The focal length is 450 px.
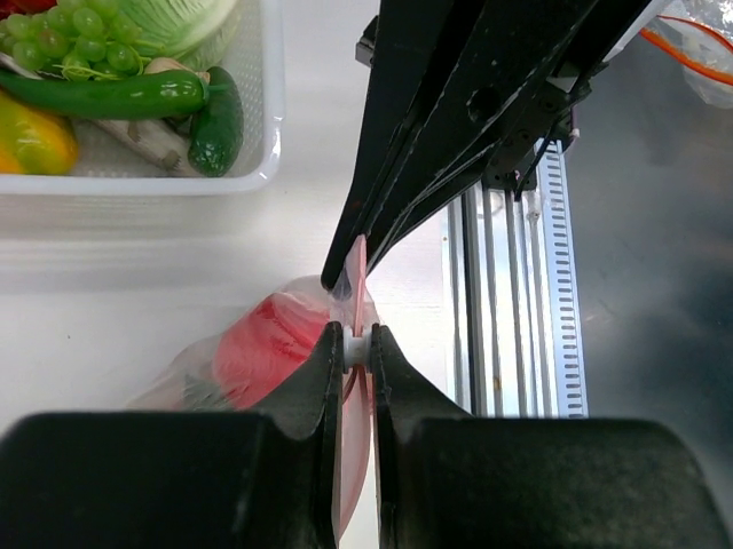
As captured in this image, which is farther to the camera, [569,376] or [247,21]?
[569,376]

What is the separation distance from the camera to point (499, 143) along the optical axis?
0.525ft

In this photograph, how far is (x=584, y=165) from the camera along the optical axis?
568mm

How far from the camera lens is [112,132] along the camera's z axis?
36.5cm

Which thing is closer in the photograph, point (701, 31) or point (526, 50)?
point (526, 50)

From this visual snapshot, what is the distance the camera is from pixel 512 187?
52.8 centimetres

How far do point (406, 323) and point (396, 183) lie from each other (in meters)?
0.339

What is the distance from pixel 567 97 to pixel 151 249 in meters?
0.380

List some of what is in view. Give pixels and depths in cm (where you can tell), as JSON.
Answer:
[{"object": "white mesh basket", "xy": [138, 183]}, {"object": "cucumber", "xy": [218, 103], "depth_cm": 36.0}]

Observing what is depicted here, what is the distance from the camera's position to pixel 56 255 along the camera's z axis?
38.9cm

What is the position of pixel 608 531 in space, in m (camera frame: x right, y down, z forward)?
(0.015, 0.016, 0.028)

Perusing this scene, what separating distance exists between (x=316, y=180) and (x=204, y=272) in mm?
148

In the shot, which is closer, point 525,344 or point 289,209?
point 289,209

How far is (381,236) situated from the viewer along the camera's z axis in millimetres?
144

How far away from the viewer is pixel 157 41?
35.8cm

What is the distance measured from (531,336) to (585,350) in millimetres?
73

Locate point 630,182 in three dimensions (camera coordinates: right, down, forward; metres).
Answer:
(0.345, -0.127, 0.583)

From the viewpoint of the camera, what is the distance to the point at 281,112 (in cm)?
35.9
